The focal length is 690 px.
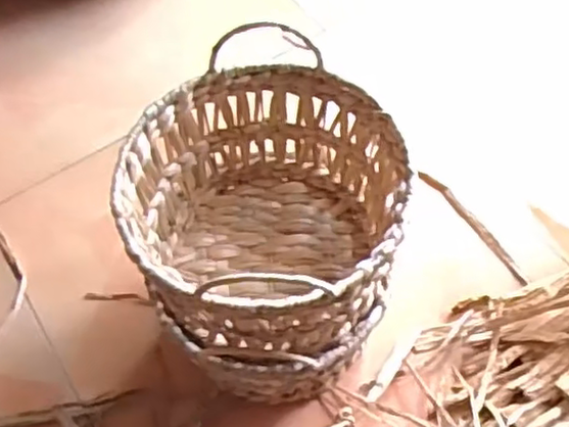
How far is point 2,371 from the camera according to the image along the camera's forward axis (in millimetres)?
817

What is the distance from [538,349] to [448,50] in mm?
536

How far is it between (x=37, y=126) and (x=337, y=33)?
1.661 feet

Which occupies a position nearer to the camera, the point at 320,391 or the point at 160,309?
the point at 160,309

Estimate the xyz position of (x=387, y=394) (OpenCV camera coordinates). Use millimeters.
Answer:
(117, 205, 792)

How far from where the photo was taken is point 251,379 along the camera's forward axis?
67.5 centimetres

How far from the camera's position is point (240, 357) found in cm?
66.1

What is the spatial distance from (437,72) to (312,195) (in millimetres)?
444

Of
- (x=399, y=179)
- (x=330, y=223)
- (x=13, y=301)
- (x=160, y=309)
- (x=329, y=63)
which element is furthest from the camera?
(x=329, y=63)

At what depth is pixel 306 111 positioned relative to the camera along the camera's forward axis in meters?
0.711

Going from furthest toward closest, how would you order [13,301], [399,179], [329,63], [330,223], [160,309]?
[329,63] > [13,301] > [330,223] > [160,309] > [399,179]

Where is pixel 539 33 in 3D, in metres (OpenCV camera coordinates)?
(0.412, -0.291, 1.136)

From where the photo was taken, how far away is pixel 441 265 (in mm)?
893

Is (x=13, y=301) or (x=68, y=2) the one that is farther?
(x=68, y=2)

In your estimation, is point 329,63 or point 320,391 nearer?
point 320,391

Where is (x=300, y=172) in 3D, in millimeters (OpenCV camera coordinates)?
(18, -47, 790)

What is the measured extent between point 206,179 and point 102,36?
505mm

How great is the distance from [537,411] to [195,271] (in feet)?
1.287

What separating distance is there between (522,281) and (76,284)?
577 millimetres

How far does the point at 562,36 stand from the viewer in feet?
3.672

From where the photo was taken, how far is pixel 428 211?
0.928 meters

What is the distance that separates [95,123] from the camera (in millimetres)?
1136

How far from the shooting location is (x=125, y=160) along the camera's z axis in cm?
62.9
